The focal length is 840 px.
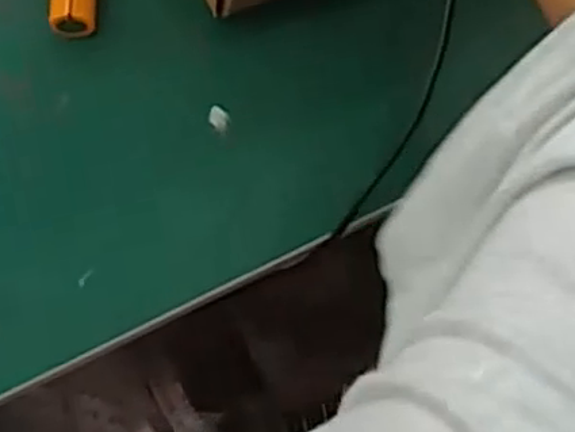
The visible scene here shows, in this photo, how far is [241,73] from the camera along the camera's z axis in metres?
0.40

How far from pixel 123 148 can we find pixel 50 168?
0.04 metres

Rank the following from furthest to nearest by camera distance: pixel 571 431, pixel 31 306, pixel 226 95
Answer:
pixel 226 95, pixel 31 306, pixel 571 431

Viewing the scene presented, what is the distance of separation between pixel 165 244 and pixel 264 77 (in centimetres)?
9.4

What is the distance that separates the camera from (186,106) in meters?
0.40

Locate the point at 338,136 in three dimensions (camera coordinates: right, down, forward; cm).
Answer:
(2.3, -3.7, 38.7)

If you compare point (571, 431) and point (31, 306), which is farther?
point (31, 306)

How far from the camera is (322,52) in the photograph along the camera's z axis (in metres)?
0.40

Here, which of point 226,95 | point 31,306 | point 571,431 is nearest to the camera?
point 571,431

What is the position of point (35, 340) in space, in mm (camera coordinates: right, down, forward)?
(-110, 55, 358)

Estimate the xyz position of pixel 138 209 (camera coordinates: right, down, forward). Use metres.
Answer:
(-0.068, -0.003, 0.380)

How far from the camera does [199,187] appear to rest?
384 millimetres

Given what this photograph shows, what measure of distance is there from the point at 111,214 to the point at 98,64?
0.08 meters

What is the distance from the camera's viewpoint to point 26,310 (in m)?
0.36

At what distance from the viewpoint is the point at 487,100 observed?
281 millimetres

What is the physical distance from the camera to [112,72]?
0.40m

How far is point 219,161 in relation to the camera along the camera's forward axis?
387mm

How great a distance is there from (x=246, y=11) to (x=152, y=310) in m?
0.15

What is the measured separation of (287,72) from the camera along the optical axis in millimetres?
400

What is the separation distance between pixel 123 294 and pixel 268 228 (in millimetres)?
71

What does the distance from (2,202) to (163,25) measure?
0.386 feet

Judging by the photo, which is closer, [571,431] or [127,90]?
[571,431]

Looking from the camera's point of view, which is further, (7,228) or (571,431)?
(7,228)
